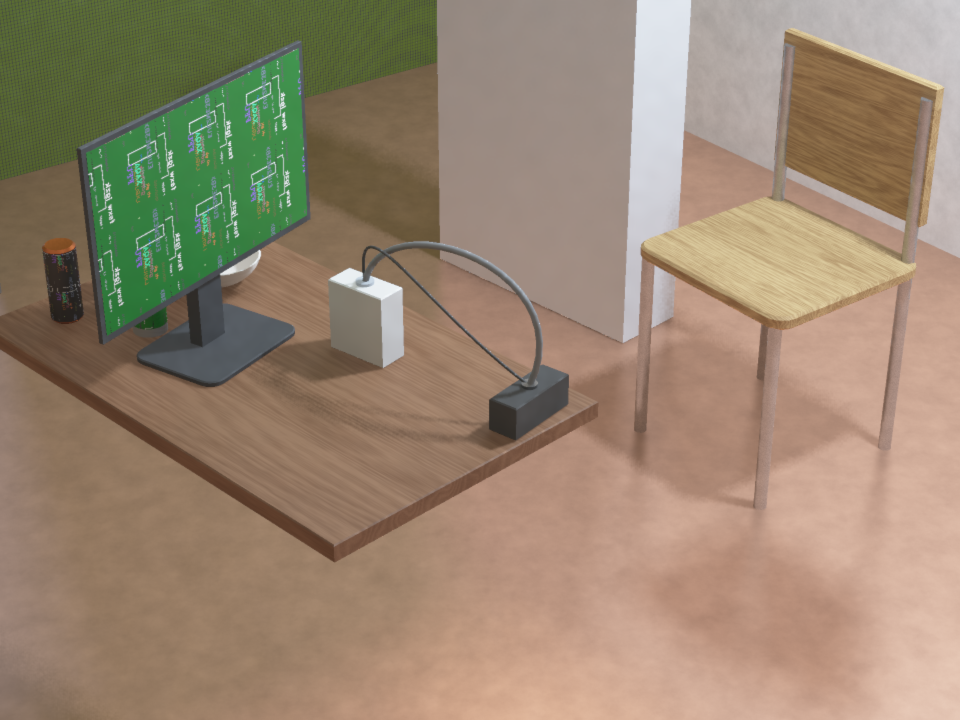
[request] If I'm looking through this camera, how far away is the monitor at (x=198, y=214)?
[reply] 287cm
[request] If I'm looking through this camera, how far away is the spot at pixel (x=134, y=153)?
[reply] 270cm
[request] If I'm looking through this camera, how far away is the spot at pixel (x=532, y=285)?
[reply] 472cm
[request] If I'm looking through this camera, how far away is the can at (x=63, y=280)?
[reply] 303cm
[request] If I'm looking through this camera, how far away is the spot at pixel (x=71, y=322)?
[reply] 307cm
[request] If I'm looking through this camera, how far away is the spot at pixel (x=379, y=397)?
[reply] 287cm
[request] At what distance from the camera does the spot at pixel (x=383, y=340) appear?
[reply] 292cm
[request] Is the spot at pixel (x=22, y=210) nearer the camera than the spot at pixel (x=337, y=320) is?
[reply] Nope
